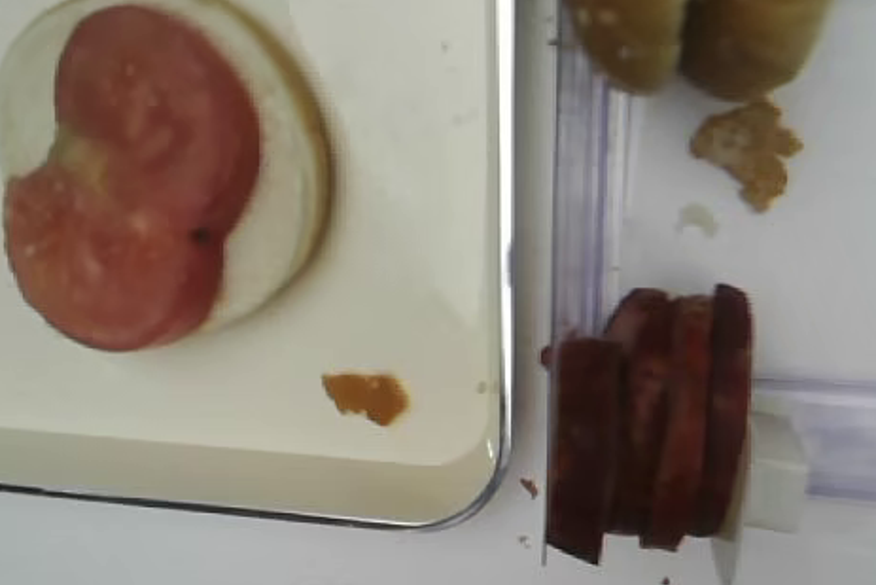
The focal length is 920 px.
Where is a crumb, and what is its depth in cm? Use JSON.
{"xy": [744, 141], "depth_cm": 23.3}
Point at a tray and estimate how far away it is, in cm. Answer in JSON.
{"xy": [214, 421], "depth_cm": 28.2}
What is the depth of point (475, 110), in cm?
24.2
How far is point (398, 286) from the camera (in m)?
0.259
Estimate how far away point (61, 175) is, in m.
0.246
